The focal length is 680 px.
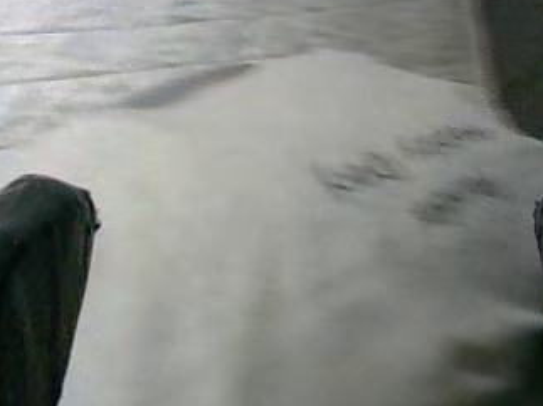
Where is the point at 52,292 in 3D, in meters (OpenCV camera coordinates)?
(-0.027, 0.011, 0.086)

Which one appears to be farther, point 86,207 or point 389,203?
point 389,203

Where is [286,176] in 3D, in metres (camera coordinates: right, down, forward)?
(0.008, -0.015, 0.377)

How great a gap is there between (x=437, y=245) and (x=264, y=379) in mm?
141

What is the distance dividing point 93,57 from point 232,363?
1.678 ft

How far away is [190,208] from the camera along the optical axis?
13.56 inches

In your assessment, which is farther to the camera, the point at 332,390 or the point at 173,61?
the point at 173,61

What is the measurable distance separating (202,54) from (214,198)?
460 millimetres

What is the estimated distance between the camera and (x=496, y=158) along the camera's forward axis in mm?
465

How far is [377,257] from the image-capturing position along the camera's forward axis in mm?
363

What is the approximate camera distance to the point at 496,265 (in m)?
0.415

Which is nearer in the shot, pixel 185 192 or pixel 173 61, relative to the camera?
pixel 185 192

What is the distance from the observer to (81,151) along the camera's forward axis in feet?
1.252

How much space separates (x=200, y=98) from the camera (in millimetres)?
458

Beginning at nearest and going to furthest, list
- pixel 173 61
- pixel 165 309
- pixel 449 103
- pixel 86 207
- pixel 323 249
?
pixel 86 207
pixel 165 309
pixel 323 249
pixel 449 103
pixel 173 61

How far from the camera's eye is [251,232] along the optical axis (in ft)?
1.126

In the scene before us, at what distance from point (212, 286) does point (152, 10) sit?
0.592 m

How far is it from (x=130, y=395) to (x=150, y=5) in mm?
650

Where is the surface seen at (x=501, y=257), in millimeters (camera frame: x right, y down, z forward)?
(139, 33, 419)

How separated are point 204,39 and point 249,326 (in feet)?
1.828

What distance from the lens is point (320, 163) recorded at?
1.288 ft

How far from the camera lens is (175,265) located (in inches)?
12.55

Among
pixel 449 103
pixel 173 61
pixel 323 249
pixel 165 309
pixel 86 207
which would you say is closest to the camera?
pixel 86 207
